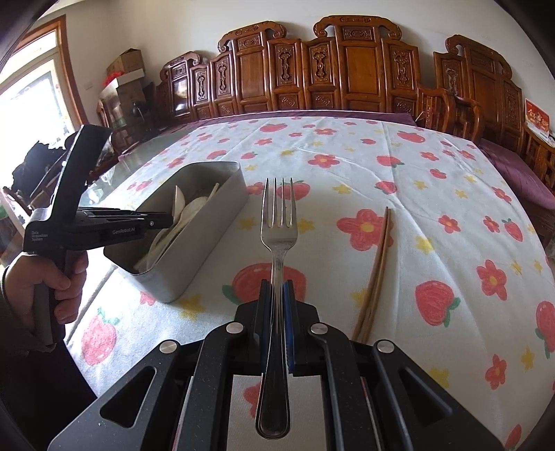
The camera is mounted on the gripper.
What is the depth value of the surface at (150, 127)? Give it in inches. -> 58.9 in
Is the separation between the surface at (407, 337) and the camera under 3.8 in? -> no
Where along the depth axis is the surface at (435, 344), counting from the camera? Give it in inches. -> 5.0 in
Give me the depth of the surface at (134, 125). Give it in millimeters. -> 1389 mm
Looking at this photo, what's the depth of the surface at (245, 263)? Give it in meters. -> 0.227 m
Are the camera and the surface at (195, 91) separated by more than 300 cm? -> no
